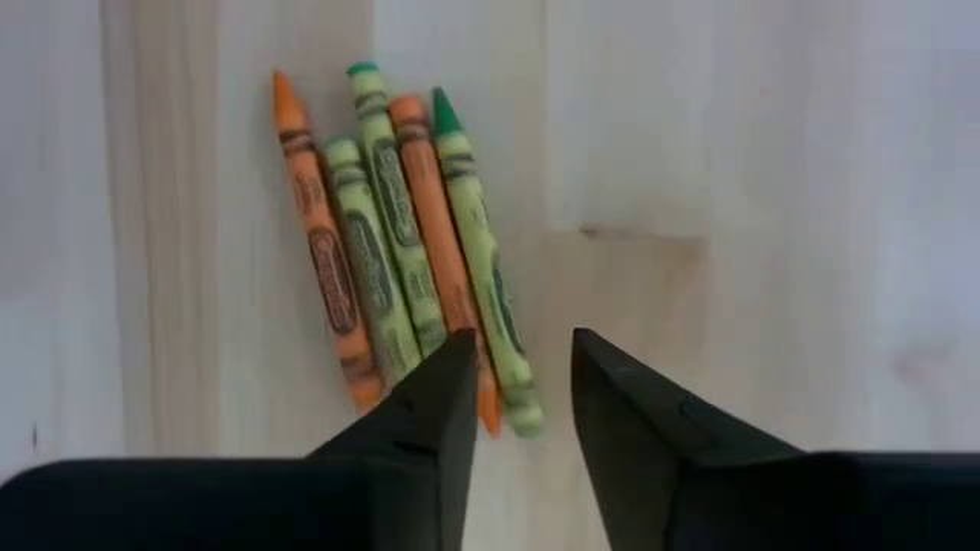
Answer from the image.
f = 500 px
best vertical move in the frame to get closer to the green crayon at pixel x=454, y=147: up
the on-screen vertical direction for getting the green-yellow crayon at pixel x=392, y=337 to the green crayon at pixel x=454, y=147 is up
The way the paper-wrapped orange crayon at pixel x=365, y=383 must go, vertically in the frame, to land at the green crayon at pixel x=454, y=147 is up.
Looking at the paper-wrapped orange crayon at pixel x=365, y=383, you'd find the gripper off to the right in this shot.
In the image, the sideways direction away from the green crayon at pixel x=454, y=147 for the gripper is right.
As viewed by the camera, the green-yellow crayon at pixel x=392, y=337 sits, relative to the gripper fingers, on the left.
